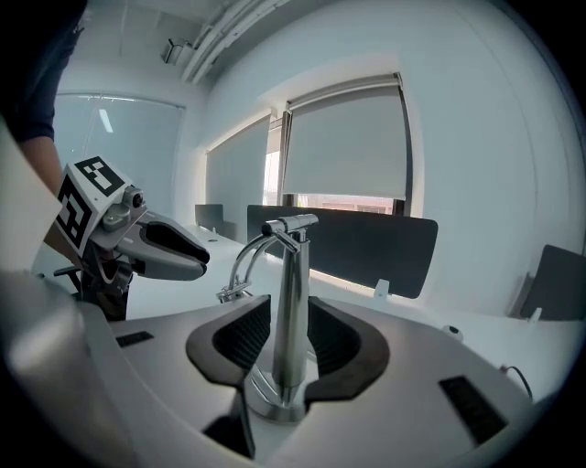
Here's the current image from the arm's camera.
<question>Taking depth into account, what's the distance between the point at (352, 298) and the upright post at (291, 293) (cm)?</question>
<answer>35.6 cm.</answer>
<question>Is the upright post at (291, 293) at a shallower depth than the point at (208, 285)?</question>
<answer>Yes.</answer>
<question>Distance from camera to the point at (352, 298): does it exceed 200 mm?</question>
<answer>Yes.</answer>
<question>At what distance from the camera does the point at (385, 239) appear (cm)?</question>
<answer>35.6 cm.</answer>
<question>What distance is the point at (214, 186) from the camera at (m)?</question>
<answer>1.450 m.</answer>
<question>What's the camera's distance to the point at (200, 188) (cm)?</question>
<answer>165.5 cm.</answer>
